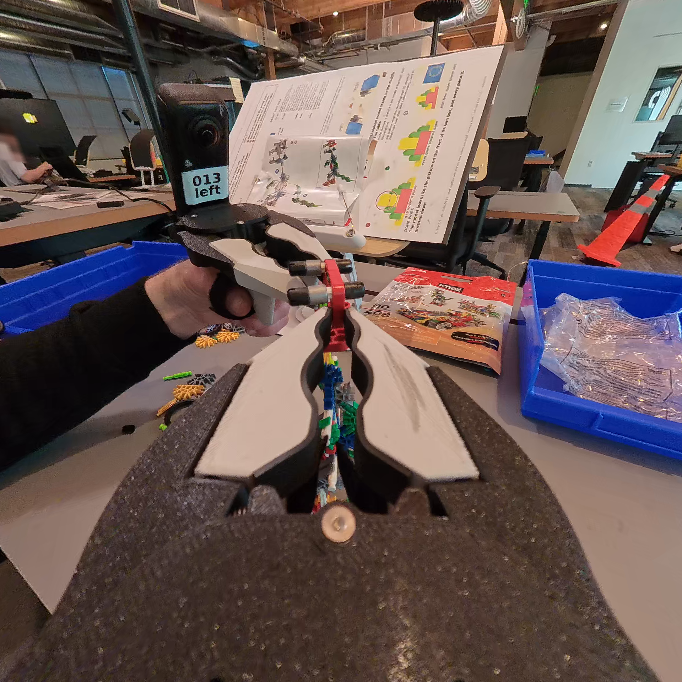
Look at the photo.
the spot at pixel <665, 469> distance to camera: 28.4 cm.
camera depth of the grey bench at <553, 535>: 5.4 cm.
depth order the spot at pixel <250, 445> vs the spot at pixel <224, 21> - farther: The spot at pixel <224, 21>.
